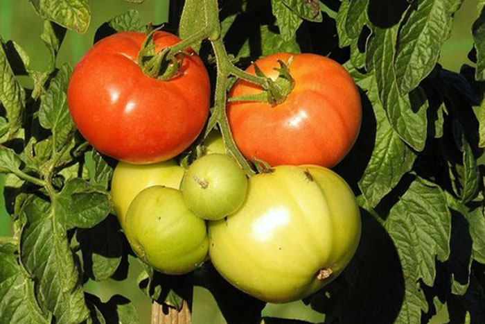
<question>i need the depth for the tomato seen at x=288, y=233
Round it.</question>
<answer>73 centimeters</answer>
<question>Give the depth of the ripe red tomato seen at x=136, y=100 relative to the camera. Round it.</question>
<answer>75 centimeters</answer>
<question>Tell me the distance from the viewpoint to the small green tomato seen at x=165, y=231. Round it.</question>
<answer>75 centimeters</answer>
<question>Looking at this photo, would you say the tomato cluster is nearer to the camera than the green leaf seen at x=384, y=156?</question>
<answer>yes</answer>
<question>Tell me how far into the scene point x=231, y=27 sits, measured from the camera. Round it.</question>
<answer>91 centimeters</answer>
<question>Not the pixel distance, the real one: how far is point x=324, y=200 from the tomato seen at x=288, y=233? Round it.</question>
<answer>3 centimeters</answer>
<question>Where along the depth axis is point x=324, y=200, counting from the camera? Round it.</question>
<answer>74 centimeters</answer>
